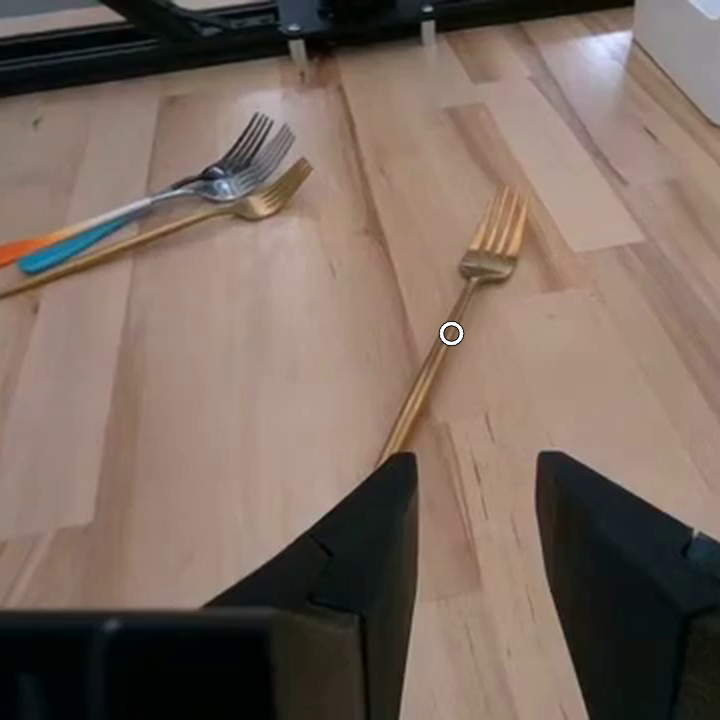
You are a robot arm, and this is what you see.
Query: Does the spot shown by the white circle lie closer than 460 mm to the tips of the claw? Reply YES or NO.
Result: YES
